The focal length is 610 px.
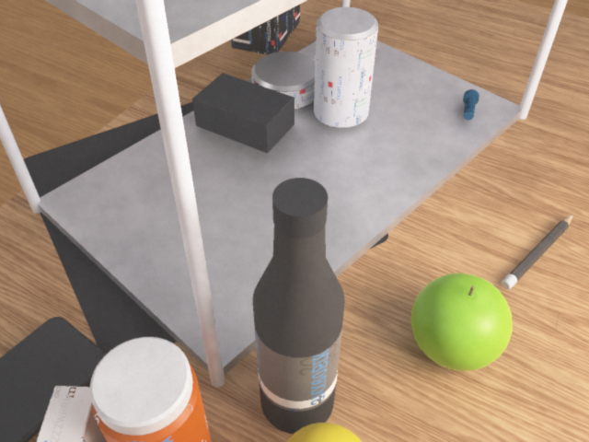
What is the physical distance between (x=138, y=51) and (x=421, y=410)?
353 mm

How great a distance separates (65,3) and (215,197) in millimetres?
329

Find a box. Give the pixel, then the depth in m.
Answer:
[244,111], 0.671 m

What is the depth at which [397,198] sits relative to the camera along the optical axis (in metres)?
0.636

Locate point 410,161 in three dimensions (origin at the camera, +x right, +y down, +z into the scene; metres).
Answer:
(0.129, -0.066, 0.676)

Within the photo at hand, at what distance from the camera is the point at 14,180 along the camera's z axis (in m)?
1.795

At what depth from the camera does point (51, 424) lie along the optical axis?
395 mm

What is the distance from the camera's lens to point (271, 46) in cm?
83.6

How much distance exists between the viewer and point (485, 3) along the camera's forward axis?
95.2 centimetres

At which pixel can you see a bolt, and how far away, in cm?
(470,103), 72.5 cm

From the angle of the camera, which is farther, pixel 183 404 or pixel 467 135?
pixel 467 135

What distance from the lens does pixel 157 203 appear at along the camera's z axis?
0.630m

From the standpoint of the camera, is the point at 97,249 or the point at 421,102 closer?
the point at 97,249

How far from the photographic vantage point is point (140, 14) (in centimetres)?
26.2

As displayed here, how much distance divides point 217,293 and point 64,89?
71.16 inches

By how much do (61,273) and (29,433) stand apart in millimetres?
165

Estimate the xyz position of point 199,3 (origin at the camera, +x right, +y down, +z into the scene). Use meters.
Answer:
(-0.049, -0.112, 0.310)

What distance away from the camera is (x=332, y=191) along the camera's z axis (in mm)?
642

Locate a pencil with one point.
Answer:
[536, 254]

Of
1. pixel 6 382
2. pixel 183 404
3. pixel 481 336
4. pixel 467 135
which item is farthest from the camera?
pixel 467 135

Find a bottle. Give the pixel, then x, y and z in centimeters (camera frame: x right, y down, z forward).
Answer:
(298,312), at (0.2, 5.5, 36.5)
